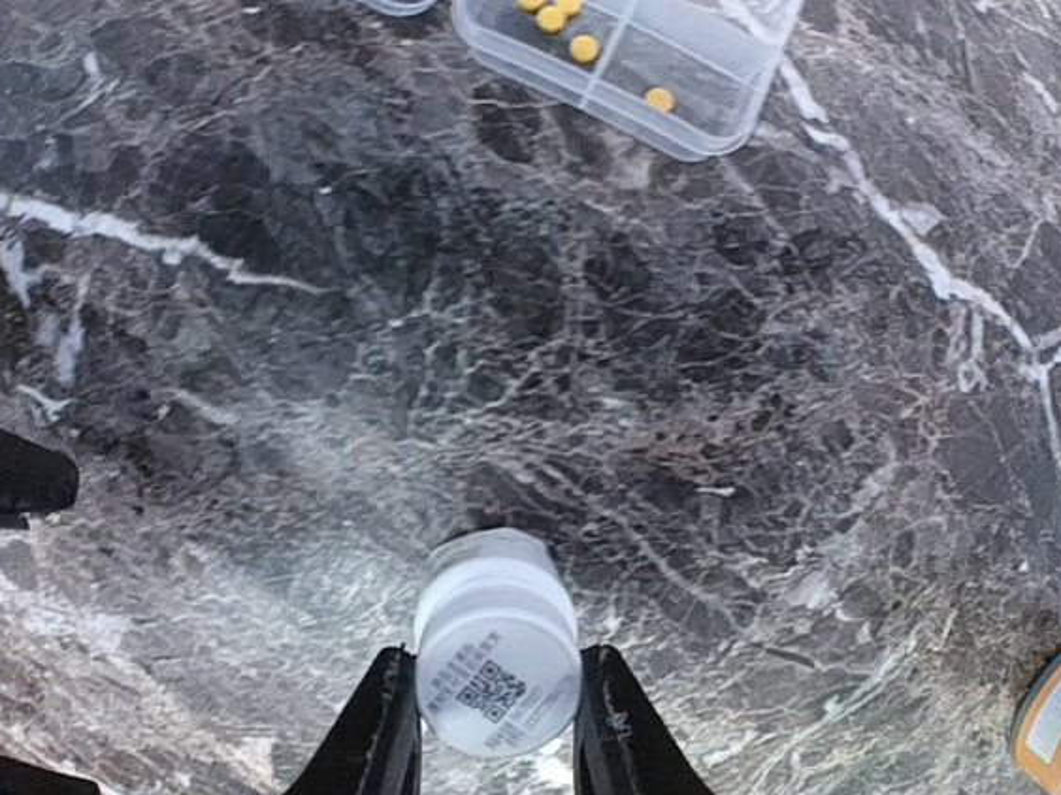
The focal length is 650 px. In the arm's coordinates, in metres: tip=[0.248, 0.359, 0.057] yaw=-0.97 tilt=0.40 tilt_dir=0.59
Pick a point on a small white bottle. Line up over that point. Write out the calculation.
Small white bottle: pixel (494, 630)
Spot straight below the gripper: (497, 676)
Offset right in the picture ≈ 0.000 m
Offset up in the picture ≈ 0.012 m
Picture right, in the arm's axes = (cos(yaw), sin(yaw)) = (cos(-0.97), sin(-0.97)) = (0.565, -0.825)
Picture up, in the arm's axes = (-sin(yaw), cos(yaw)) = (0.825, 0.565)
Move = offset right × picture right + offset up × picture up = 0.000 × (0.565, -0.825) + 0.012 × (0.825, 0.565) = (0.010, 0.007) m
Target = tip + move = (0.248, 0.359) + (0.010, 0.007) = (0.258, 0.366) m
Distance to move = √(0.010² + 0.007²) = 0.012 m
Lined up before moving (within 0.02 m)? 0.012 < 0.02, so yes
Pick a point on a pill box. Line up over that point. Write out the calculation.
Pill box: pixel (690, 17)
Spot straight below the gripper: (497, 676)
Offset right in the picture ≈ 0.041 m
Offset up in the picture ≈ 0.121 m
Picture right, in the arm's axes = (cos(yaw), sin(yaw)) = (cos(-0.97), sin(-0.97)) = (0.565, -0.825)
Picture up, in the arm's axes = (-sin(yaw), cos(yaw)) = (0.825, 0.565)
Move = offset right × picture right + offset up × picture up = 0.041 × (0.565, -0.825) + 0.121 × (0.825, 0.565) = (0.123, 0.035) m
Target = tip + move = (0.248, 0.359) + (0.123, 0.035) = (0.371, 0.394) m
Distance to move = √(0.123² + 0.035²) = 0.128 m
Lined up before moving (within 0.02 m)? 0.128 ≥ 0.02, so no
